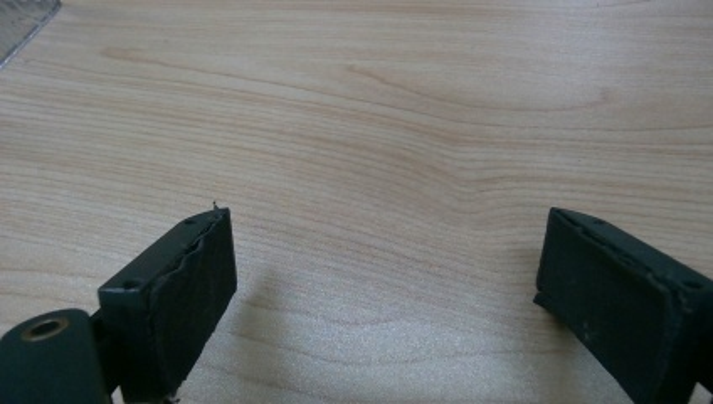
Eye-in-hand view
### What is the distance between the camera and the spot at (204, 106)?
146 mm

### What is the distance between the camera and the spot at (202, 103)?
147 mm

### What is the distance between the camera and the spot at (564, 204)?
113 mm

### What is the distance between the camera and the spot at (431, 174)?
122 mm

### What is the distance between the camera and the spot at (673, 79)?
135 mm

